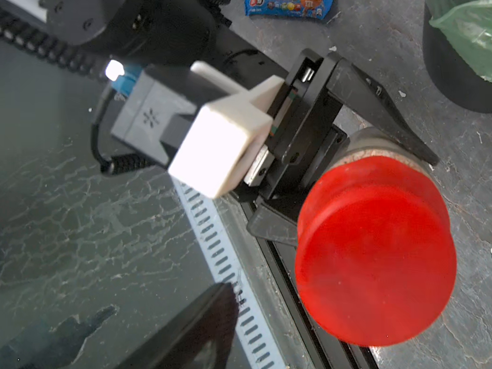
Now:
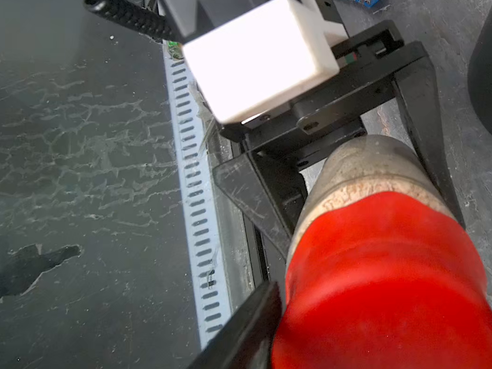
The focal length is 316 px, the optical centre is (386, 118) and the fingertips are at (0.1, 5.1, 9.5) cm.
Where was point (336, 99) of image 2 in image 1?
[298, 129]
